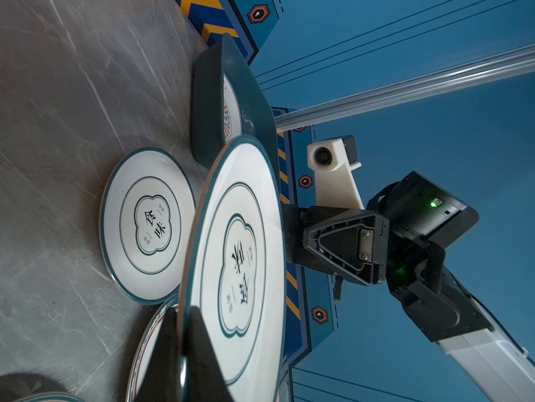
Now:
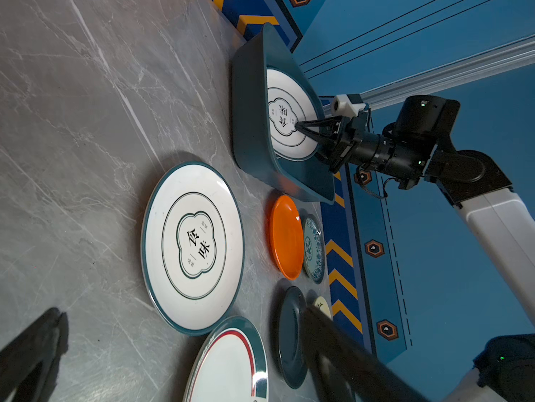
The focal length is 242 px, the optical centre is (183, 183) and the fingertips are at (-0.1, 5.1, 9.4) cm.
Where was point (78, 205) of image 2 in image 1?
[39, 174]
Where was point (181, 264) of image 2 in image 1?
[137, 240]
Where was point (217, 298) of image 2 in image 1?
[170, 275]
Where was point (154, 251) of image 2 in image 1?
[112, 226]
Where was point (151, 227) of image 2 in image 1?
[110, 203]
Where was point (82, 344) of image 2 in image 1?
[37, 304]
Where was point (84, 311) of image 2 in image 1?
[41, 274]
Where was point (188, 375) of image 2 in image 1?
[138, 341]
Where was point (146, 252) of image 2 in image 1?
[104, 226]
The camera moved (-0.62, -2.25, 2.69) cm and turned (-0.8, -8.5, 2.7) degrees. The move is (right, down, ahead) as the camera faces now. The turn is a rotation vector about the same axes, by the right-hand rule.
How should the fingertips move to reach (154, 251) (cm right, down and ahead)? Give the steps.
Match in image 1: (112, 226)
Lens distortion: small
With the camera's turn undone = (112, 226) rotated by (0.8, 8.5, -2.7) degrees = (152, 224)
Disparity in y = 224 - 251 = -27 px
Pixels from centre = 224 - 183 = 41 px
Depth = (focal length × move down - pixels from centre × move ahead) / disparity = (242 × (-2.25) - 41 × 2.69) / (-27) = (-544.5 - 110.29) / (-27) = -654.79 / (-27) = 24.3 cm
Right of the camera ≈ -2.9 cm
Down from the camera ≈ 6.4 cm
Offset = (right, down, depth) - fingertips = (-2.9, 6.4, 24.3) - (-0.1, 5.1, 9.4) = (-2.8, 1.3, 14.9) cm
Would the fingertips close on that exact spot? no
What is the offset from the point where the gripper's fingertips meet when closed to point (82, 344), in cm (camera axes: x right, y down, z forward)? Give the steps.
Match in image 1: (37, 304)
Lens distortion: small
With the camera's turn undone = (37, 304) rotated by (0.8, 8.5, -2.7) degrees = (88, 297)
Disparity in y = 297 - 344 = -47 px
Pixels from centre = 297 - 183 = 114 px
Depth = (focal length × move down - pixels from centre × move ahead) / disparity = (242 × (-2.25) - 114 × 2.69) / (-47) = (-544.5 - 306.66) / (-47) = -851.16 / (-47) = 18.1 cm
Right of the camera ≈ -7.5 cm
Down from the camera ≈ 11.3 cm
Offset = (right, down, depth) - fingertips = (-7.5, 11.3, 18.1) - (-0.1, 5.1, 9.4) = (-7.4, 6.2, 8.7) cm
Would the fingertips close on that exact spot? no
